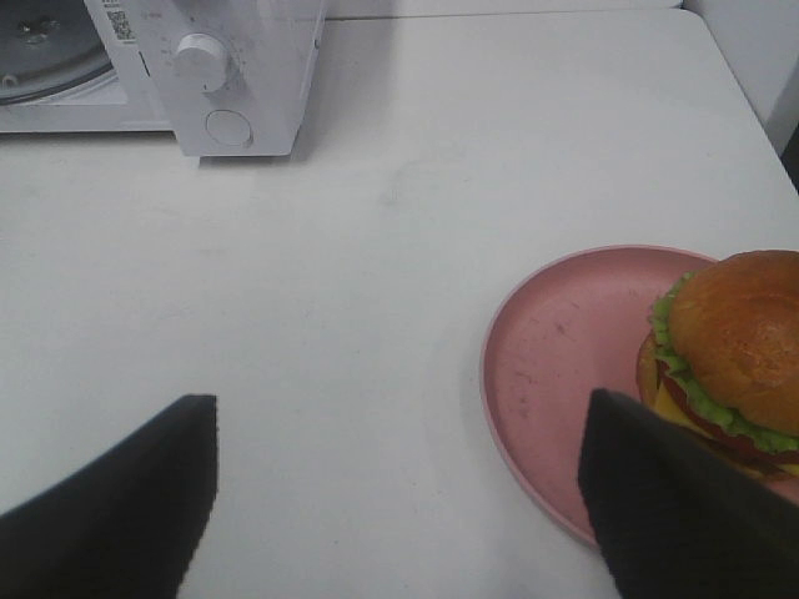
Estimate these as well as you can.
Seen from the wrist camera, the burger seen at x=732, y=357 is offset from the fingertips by 145 millimetres right.
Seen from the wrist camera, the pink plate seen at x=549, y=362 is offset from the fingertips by 98 millimetres right.
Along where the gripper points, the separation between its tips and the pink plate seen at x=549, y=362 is 238 millimetres.
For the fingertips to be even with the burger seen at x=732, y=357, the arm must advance 133 millimetres.
